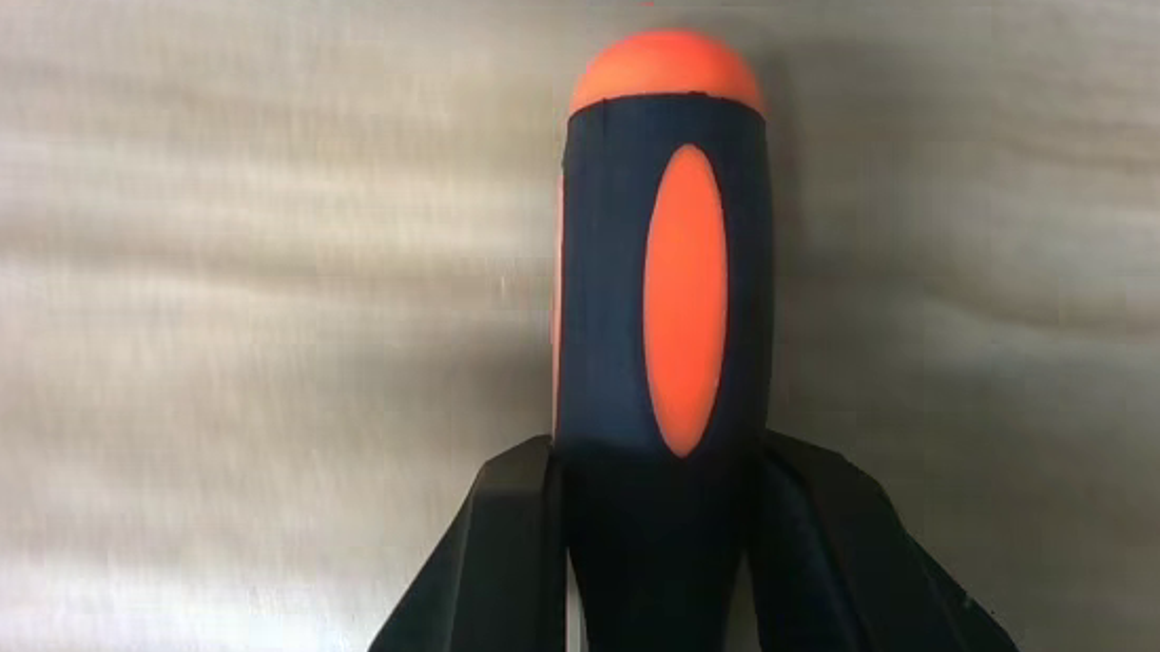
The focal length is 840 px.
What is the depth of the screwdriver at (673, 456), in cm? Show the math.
True span ≈ 2.1 cm
Edge pixels: (557, 456), (756, 456)
Apparent span = 756 − 557 = 199 px
Distance from the camera = focal length × true span ÷ apparent span = 840 × 2.1 ÷ 199 = 8.9 cm
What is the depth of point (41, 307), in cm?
10.9
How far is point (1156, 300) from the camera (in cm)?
11.0
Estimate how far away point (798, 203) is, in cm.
10.8
